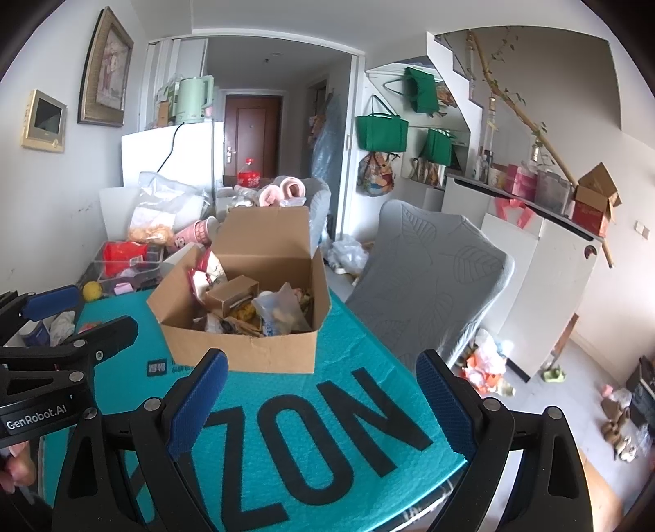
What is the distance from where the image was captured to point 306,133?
112.77 inches

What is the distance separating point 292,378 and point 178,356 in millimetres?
187

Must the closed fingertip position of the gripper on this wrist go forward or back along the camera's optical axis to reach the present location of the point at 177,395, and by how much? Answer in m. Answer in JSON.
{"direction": "back", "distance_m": 0.056}

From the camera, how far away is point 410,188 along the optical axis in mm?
2211

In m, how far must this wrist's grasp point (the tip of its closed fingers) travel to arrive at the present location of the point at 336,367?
0.281

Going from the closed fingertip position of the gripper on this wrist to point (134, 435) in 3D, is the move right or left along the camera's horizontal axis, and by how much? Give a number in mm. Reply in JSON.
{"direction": "left", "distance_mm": 59}

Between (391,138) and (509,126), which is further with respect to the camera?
(391,138)

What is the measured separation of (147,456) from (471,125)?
85.87 inches

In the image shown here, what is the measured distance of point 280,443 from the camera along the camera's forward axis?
0.265 m

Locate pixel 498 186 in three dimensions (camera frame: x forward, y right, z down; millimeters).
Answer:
(1244, 1122, -595)

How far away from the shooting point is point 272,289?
556 mm

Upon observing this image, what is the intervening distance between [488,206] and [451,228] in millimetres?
1049

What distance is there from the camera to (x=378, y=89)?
5.645 ft

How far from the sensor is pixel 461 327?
47.4 cm

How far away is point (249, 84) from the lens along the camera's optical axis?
268.5 cm

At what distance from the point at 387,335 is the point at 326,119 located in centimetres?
220.7

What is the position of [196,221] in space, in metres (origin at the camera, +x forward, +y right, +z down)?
(0.690, -0.386, -0.179)

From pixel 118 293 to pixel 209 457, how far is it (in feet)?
1.570

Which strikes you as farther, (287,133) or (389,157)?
(287,133)

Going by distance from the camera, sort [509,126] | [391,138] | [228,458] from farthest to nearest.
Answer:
[391,138] → [509,126] → [228,458]

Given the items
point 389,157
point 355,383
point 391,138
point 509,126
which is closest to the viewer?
point 355,383

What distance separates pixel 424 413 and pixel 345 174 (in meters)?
2.049

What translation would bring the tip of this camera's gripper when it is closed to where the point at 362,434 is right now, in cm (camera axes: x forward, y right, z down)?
(15.3, 5.2, 16.6)

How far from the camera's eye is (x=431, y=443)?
0.255m

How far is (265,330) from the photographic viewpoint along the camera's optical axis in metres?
0.402

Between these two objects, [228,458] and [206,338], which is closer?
[228,458]

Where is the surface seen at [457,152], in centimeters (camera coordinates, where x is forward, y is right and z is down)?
(285.2, 189.1, -179.3)
